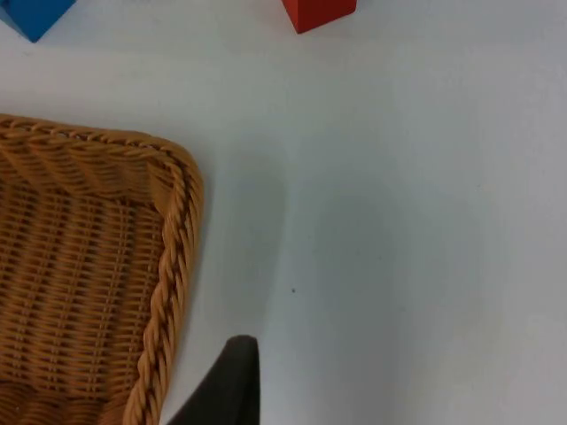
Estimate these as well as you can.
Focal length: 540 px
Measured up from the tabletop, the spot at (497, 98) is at 0.0 cm.
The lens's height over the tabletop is 36.5 cm.
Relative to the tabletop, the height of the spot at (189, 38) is 0.0 cm.
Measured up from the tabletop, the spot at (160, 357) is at 6.0 cm.
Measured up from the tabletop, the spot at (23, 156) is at 4.6 cm.
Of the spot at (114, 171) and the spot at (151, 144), the spot at (151, 144) is higher.
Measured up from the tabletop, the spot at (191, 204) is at 5.9 cm.
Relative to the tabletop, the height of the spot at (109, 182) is 2.9 cm.
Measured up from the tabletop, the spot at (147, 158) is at 6.5 cm.
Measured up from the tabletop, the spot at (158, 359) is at 5.9 cm.
